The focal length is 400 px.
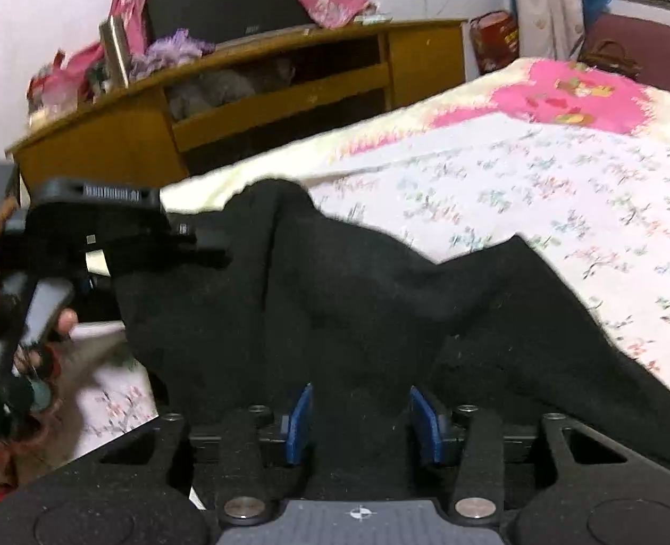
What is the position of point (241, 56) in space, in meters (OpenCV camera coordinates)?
(-0.223, -0.504, 0.809)

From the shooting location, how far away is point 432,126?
0.551m

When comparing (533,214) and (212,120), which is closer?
(533,214)

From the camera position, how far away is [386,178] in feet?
1.388

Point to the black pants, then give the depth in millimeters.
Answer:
(387, 305), 202 millimeters

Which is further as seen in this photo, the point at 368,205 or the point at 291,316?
the point at 368,205

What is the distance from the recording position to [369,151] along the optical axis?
1.586 feet

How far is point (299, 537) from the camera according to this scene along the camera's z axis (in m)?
0.047

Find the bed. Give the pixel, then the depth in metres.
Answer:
[626,241], 0.269 metres

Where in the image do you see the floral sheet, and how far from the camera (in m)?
(653, 262), 0.240 m

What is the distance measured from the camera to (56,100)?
2.329ft

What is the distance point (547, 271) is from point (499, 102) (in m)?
0.569

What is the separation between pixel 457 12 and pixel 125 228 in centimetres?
205.3

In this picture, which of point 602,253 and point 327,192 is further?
point 327,192

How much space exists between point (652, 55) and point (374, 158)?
1854 millimetres

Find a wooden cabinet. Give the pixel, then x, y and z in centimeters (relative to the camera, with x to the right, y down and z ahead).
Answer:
[275,87], at (-15.6, -47.4, 93.0)

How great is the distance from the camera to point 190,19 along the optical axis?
3.015ft

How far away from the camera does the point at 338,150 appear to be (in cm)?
49.4

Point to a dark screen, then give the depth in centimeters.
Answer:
[222, 1], 95.2 centimeters

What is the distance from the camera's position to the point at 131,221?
20.1cm

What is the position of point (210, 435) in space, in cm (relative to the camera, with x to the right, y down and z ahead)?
(-2.9, 3.7, 8.3)

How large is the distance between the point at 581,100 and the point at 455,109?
0.928ft
